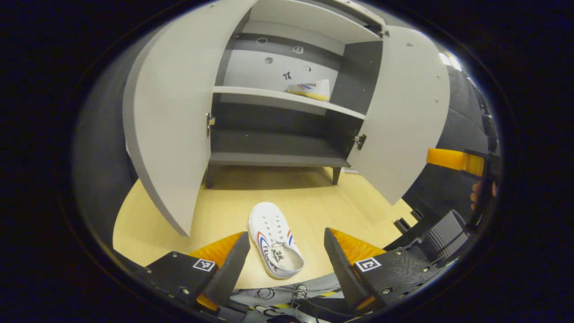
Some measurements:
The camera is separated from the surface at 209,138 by 34.6 cm.
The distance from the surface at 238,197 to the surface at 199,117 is 29.7 cm.
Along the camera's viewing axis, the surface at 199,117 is 22.6 cm out.
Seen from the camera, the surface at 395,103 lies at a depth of 30.7 cm.
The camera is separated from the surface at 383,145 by 37.6 cm.
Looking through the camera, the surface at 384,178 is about 36.6 cm away.
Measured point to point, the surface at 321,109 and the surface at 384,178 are 49.6 cm apart.
